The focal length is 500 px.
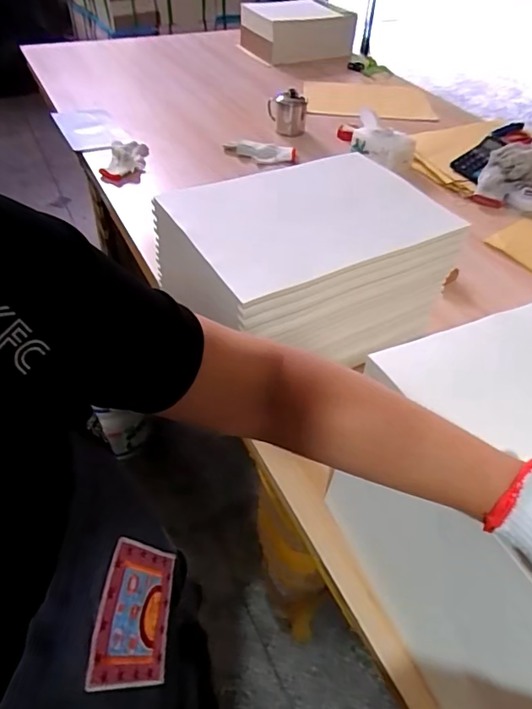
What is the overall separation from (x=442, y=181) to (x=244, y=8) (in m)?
1.213

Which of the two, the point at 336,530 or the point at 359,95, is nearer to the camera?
the point at 336,530

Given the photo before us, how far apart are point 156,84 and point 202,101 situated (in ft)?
0.584

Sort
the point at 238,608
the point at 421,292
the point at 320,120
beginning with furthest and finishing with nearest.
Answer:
1. the point at 320,120
2. the point at 238,608
3. the point at 421,292

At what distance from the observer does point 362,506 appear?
0.574 m

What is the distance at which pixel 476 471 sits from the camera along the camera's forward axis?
13.23 inches

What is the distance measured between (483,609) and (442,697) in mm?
153

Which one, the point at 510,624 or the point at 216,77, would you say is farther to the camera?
the point at 216,77

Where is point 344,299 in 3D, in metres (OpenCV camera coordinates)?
(0.108, -0.075, 0.683)

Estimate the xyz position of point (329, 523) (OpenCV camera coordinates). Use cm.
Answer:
(8.2, 21.7, 64.1)

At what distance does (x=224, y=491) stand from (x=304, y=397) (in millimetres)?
1225

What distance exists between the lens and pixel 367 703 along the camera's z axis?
118.3cm

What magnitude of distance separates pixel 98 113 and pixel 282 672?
1575 millimetres

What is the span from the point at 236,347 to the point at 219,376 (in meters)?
0.025

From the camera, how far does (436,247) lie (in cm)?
70.8

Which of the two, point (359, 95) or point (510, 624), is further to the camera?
point (359, 95)

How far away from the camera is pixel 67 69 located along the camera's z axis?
1.738m

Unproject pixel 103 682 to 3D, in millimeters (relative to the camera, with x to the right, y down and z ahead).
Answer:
(-93, 187, 286)

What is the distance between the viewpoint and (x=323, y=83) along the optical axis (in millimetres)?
1739

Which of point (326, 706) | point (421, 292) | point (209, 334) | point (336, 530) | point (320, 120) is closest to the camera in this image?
point (209, 334)

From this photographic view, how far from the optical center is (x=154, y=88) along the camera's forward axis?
1657 millimetres

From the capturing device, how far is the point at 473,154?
127.3 cm

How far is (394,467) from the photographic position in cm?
36.2
